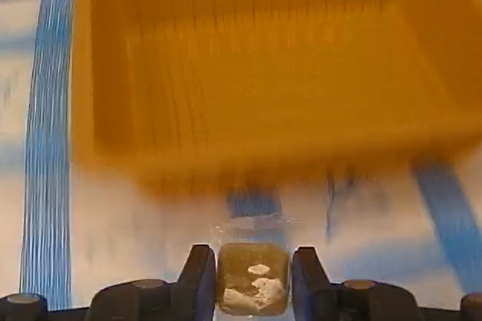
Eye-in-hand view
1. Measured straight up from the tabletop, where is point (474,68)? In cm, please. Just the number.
3.3
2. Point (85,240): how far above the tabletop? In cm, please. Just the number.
0.0
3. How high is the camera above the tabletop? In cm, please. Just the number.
27.3
